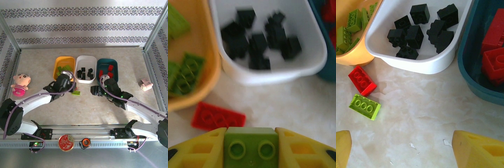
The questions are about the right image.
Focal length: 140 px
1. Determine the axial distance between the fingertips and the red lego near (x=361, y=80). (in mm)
184 millimetres
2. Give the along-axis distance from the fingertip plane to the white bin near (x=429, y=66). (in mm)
125 millimetres
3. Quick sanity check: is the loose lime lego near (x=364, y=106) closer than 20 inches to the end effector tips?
Yes
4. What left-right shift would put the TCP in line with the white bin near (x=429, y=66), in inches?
Right 1.6 inches
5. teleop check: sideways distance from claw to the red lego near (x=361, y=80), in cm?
Left 7.8 centimetres
